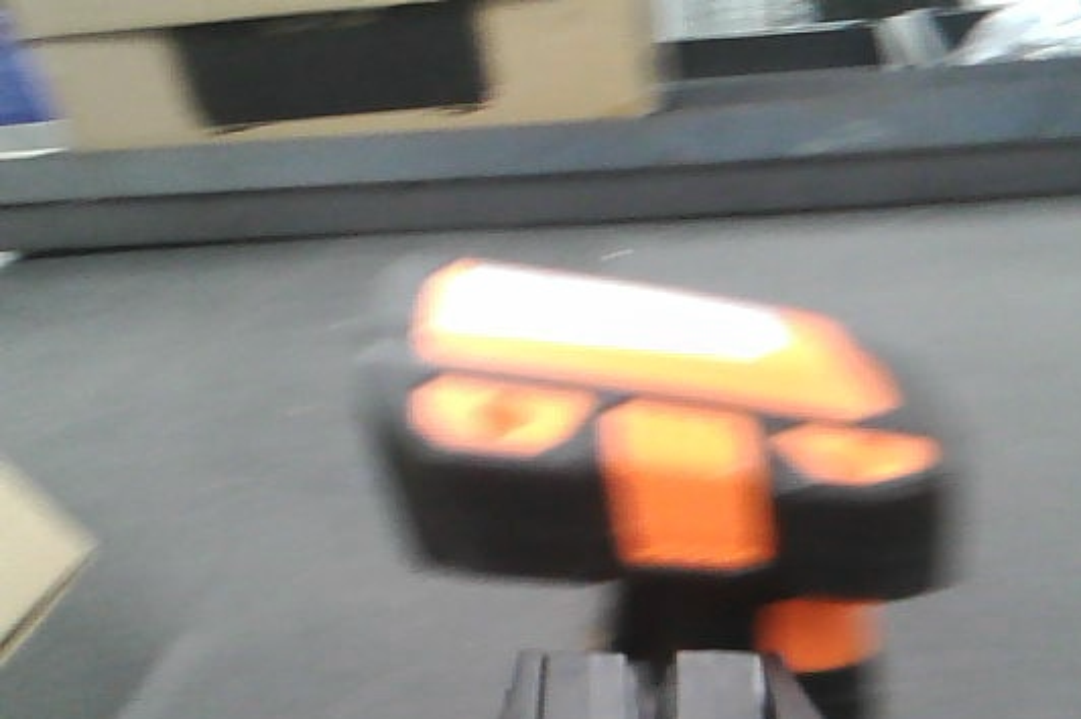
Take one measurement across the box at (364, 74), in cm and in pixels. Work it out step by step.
True span ≈ 45.9 cm
Edges: (49, 74), (655, 74)
Apparent span = 655 - 49 = 606 px
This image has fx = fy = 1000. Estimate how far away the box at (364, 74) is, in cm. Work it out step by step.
Depth = focal length × true span / apparent span = 1000 × 45.9 / 606 = 75.7 cm
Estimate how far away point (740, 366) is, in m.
0.173
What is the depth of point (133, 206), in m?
0.787
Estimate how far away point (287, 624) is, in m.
0.393
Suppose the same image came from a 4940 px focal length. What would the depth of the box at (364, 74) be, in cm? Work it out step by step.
Depth = focal length × true span / apparent span = 4940 × 45.9 / 606 = 374.2 cm
